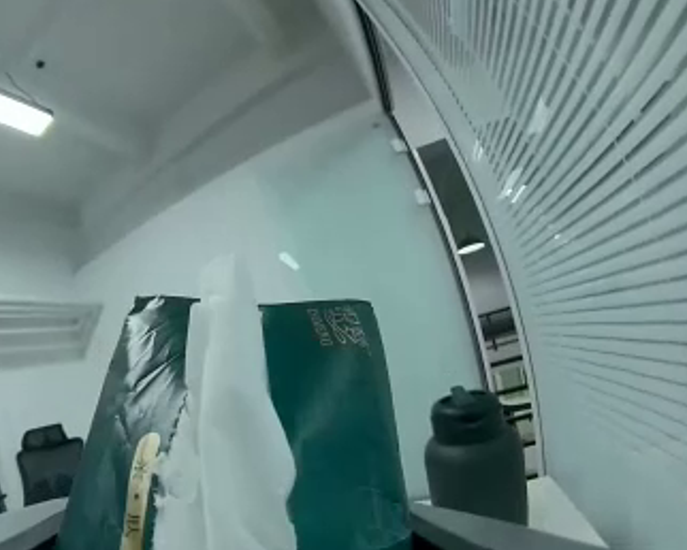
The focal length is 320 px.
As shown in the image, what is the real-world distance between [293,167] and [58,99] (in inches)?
79.17

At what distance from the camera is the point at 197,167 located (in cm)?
249.1

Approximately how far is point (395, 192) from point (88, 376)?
3.244 metres

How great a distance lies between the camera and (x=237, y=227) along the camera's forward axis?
7.285 feet

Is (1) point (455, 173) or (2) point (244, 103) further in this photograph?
(2) point (244, 103)

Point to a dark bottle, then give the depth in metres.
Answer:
(474,457), 0.380 metres

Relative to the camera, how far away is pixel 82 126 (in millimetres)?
1983

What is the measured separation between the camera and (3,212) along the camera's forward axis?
2.027 meters

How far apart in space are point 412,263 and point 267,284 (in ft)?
2.976

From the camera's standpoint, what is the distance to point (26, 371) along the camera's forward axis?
73.39 inches

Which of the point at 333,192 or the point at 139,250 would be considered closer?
the point at 333,192

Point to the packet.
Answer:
[242,540]

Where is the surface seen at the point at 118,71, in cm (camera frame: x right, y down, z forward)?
(-160.5, -173.5, 200.9)

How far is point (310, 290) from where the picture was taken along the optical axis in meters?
2.007

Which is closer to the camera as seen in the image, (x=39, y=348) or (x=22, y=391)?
(x=22, y=391)

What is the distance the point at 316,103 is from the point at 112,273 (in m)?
2.336

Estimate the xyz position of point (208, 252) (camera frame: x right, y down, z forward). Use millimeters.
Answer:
(-986, -194, 2267)

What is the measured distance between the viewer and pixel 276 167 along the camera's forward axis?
2.218 m

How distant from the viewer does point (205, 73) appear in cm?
251.4
